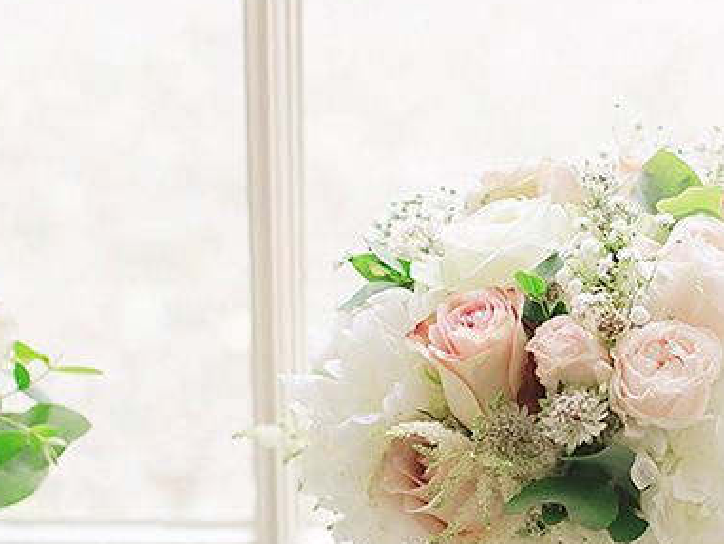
End to end, the white rose at (496, 244) spans about 3 inches.
In this image, the depth of the bridal bouquet at (588, 438) is roughly 34 inches.
